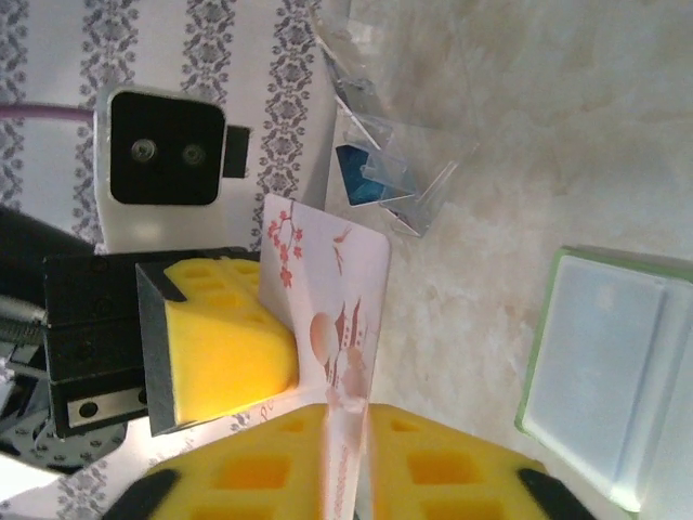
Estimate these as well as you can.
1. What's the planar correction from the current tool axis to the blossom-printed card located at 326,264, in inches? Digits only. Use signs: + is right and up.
(-0.2, 1.2)
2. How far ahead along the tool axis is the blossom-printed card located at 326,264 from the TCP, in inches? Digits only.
0.8
